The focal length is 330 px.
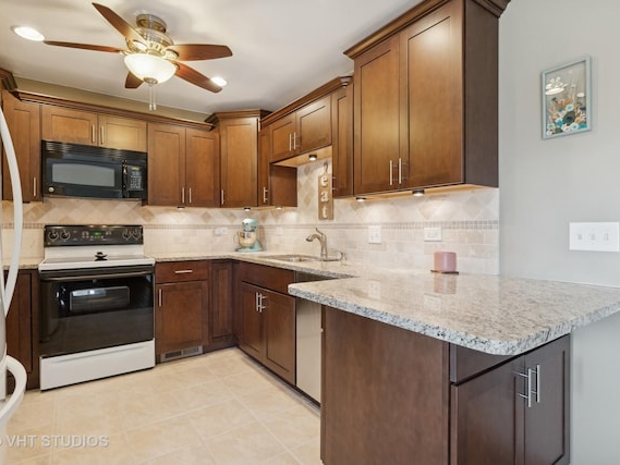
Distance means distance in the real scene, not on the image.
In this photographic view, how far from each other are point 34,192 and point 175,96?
1.44 metres

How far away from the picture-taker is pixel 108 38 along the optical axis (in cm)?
217

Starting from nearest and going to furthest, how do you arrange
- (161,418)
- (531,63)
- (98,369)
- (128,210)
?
(531,63), (161,418), (98,369), (128,210)

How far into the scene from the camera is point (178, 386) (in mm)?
2420

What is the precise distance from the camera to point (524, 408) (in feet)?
3.79

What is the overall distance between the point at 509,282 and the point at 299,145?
1.85 meters

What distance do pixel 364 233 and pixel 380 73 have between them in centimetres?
112

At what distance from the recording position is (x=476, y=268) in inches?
73.3

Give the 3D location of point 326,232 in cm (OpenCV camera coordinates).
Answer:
(14, 0, 296)

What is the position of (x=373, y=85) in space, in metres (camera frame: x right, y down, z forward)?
(0.38, -0.90, 2.04)

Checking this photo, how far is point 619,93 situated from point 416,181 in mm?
845

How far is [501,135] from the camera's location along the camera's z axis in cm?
175

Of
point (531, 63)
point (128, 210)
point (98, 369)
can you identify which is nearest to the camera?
point (531, 63)

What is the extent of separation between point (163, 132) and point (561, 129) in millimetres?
3040

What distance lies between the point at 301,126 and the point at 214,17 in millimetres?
1020

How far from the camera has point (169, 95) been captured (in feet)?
10.1

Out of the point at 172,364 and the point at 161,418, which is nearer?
the point at 161,418

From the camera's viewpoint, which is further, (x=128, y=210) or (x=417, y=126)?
(x=128, y=210)

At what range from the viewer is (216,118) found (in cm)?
336

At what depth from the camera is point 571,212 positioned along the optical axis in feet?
4.94

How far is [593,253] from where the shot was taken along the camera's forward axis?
1442 mm

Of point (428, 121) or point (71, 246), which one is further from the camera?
point (71, 246)

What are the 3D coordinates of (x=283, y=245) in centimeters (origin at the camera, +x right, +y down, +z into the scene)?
(-28, 14, 349)
